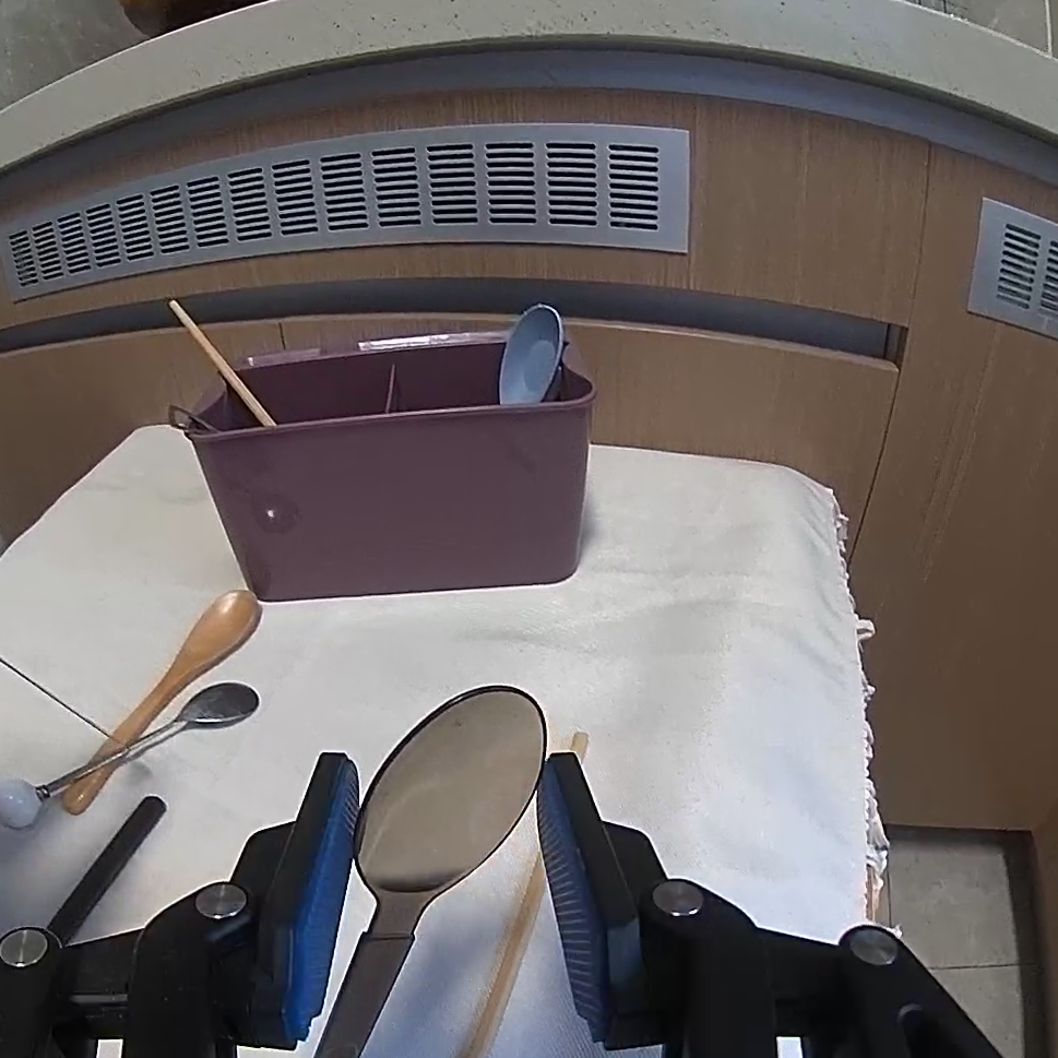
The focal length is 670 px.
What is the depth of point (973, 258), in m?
0.280
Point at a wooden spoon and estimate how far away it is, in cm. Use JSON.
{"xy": [228, 621], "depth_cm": 33.0}
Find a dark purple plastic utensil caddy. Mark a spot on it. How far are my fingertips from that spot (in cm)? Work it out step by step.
Where the fingertips would meet: pixel (451, 782), depth ~ 12.9 cm
Dark purple plastic utensil caddy: pixel (392, 479), depth ~ 30.1 cm
Ahead = object depth - fingertip depth = 30.1 - 12.9 = 17.2 cm
Right of the fingertips ~ -2.5 cm
Down from the fingertips ~ -8.9 cm
Distance = sqrt(ahead**2 + right**2 + down**2) = sqrt(17.2**2 + (-2.5)**2 + (-8.9)**2) = 19.5 cm
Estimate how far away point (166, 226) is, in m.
0.429
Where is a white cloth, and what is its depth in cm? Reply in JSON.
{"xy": [701, 631], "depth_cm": 30.2}
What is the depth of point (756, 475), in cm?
39.8
